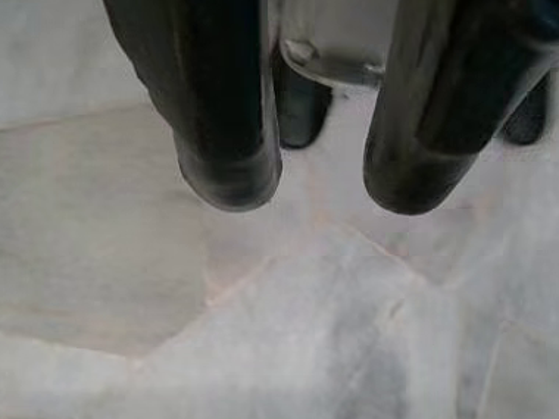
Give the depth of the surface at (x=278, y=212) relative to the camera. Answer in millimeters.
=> 622 millimeters
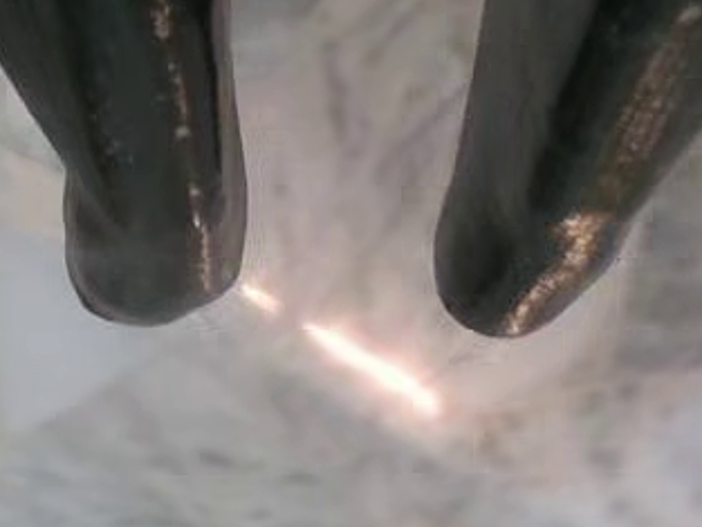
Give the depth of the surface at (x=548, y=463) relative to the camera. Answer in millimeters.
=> 1057 millimeters
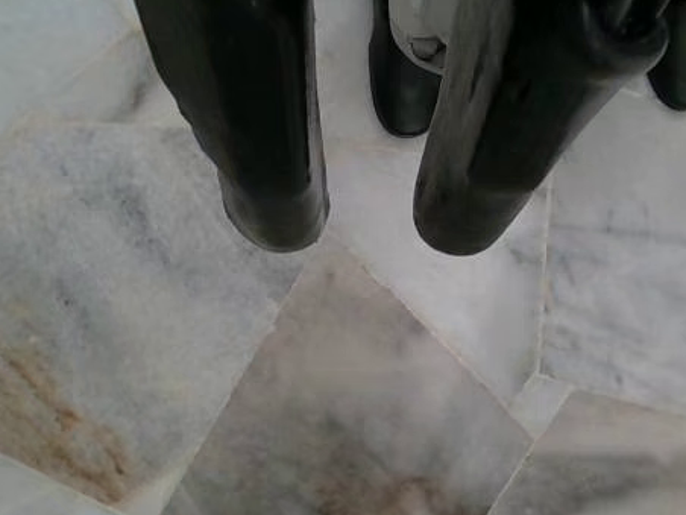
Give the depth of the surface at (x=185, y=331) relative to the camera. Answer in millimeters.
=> 647 millimeters
